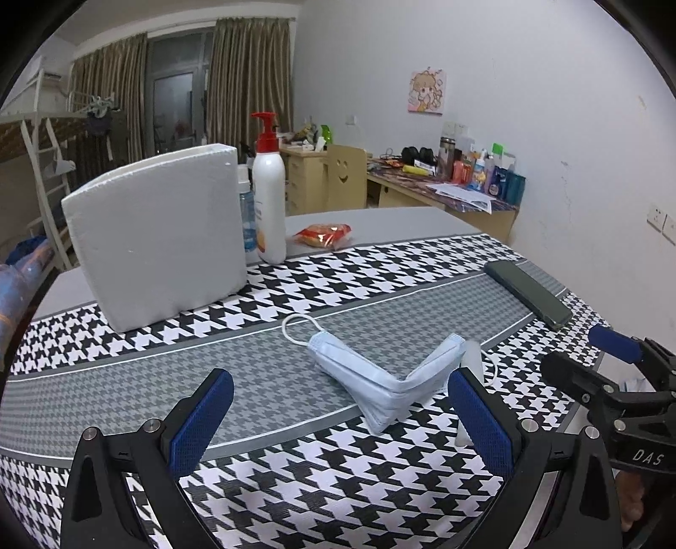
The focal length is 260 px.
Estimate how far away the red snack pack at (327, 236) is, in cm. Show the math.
Actual span ≈ 8.0 cm
Edge pixels: (294, 236), (346, 237)
Apparent span = √((346 − 294)² + (237 − 236)²) = 52 px
Distance from the camera = focal length × actual span ÷ apparent span = 260 × 8.0 ÷ 52 = 40.0 cm
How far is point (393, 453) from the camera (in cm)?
15.2
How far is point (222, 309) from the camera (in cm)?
26.0
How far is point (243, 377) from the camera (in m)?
0.20
